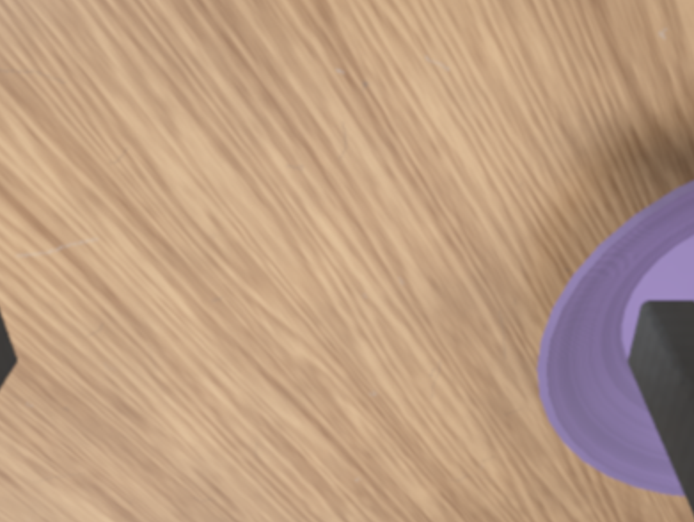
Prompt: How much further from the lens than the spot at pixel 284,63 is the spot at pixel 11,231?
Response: 3.7 cm

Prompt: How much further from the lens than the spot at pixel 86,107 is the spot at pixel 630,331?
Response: 3.9 cm

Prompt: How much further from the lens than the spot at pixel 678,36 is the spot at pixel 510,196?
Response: 3.1 cm

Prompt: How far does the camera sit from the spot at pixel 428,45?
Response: 19.6 cm

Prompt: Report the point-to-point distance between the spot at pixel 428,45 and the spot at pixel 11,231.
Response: 14.9 cm

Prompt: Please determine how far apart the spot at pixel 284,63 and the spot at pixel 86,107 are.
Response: 6.1 cm

